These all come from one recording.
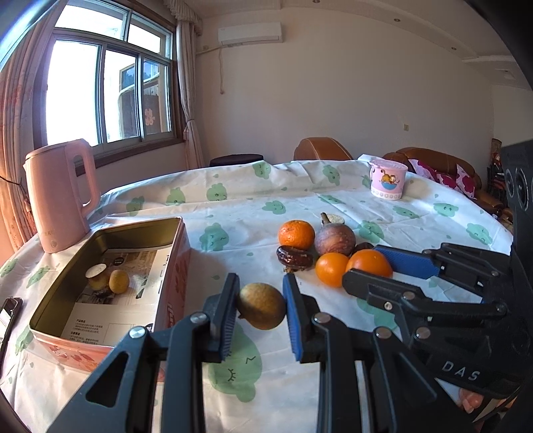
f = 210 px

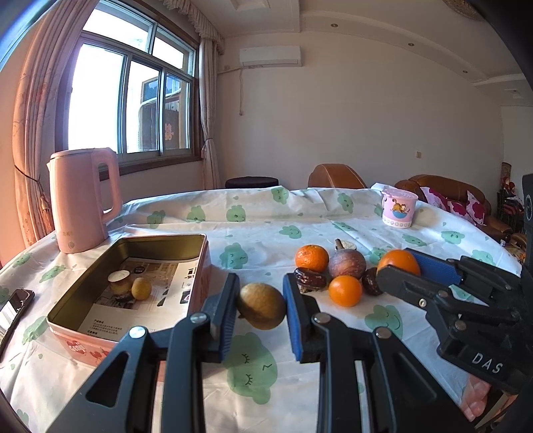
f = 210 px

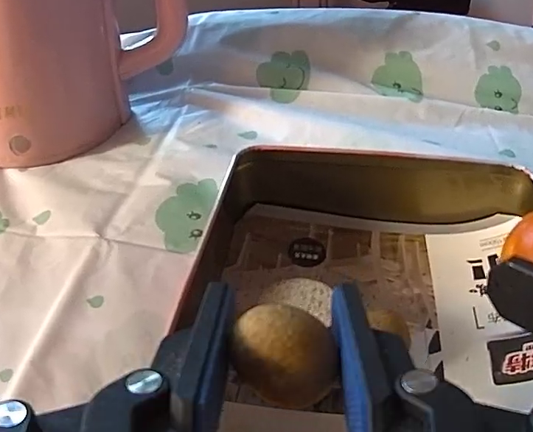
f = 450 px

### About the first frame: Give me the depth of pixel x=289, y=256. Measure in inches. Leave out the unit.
8.2

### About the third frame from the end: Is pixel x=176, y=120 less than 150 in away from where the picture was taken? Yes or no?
yes

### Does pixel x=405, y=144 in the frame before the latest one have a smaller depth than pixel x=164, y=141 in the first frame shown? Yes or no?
no

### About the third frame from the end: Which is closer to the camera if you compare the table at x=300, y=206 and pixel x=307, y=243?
pixel x=307, y=243

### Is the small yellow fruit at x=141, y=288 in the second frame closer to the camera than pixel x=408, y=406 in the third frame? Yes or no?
no

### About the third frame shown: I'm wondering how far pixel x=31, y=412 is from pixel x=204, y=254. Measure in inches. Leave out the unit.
3.9

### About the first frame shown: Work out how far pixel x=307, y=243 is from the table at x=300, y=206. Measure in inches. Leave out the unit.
6.2

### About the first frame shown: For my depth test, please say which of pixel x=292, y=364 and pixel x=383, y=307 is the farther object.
pixel x=292, y=364

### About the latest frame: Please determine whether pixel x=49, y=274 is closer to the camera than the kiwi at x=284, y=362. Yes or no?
no

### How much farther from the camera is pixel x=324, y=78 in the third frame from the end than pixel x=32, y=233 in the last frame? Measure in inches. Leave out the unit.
66.5

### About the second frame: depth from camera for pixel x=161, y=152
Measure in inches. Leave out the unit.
65.6

